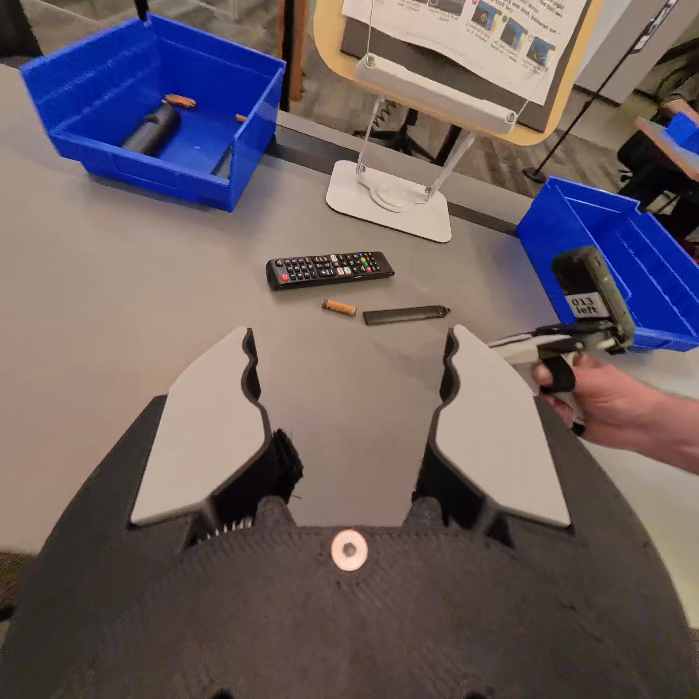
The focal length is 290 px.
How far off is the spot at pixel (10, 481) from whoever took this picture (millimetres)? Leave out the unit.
211
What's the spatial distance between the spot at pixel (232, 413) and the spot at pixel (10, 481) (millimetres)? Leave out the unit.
261
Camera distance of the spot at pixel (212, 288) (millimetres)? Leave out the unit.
340
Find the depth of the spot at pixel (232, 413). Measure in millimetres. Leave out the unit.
80
